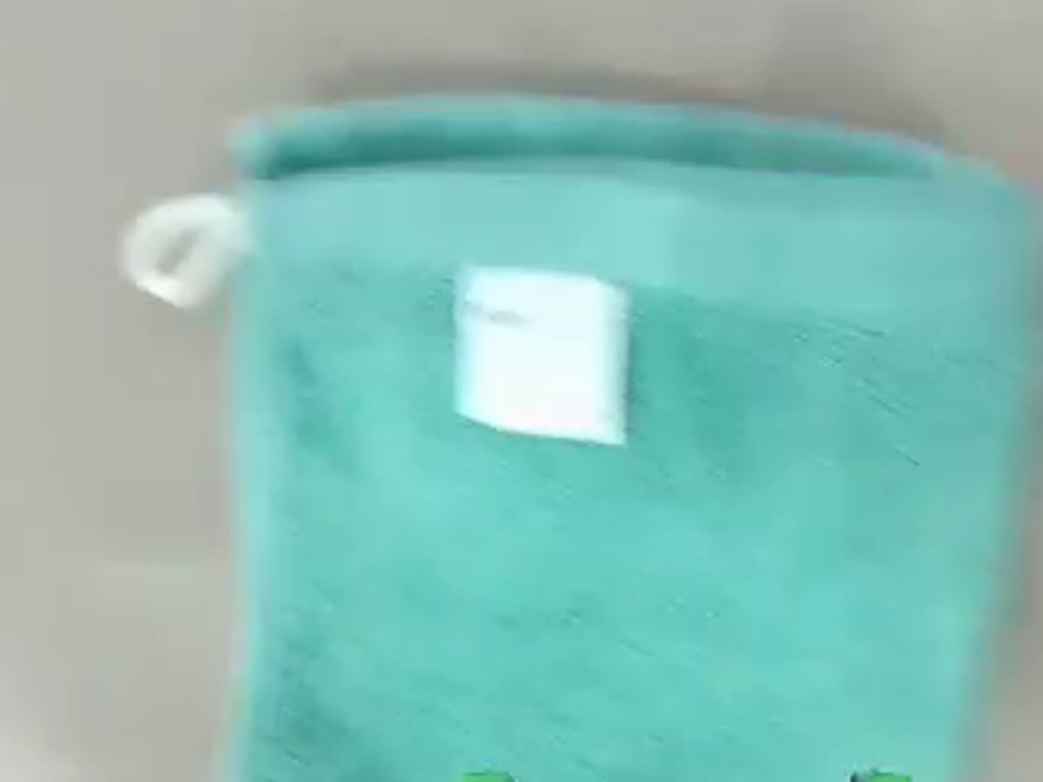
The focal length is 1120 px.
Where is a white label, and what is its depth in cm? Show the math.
Location: (538, 333)
Edges: (539, 431), (544, 273)
Size in the image = sqrt((544 - 539)^2 + (431 - 273)^2) = 158 px
Actual size ≈ 3.1 cm
Depth = focal length * actual size / size in the image = 1120 * 3.1 / 158 = 22.0 cm
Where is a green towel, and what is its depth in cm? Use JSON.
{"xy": [690, 622], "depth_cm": 22.0}
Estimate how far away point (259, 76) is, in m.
0.231
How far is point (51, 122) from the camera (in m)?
0.250
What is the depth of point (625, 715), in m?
0.232
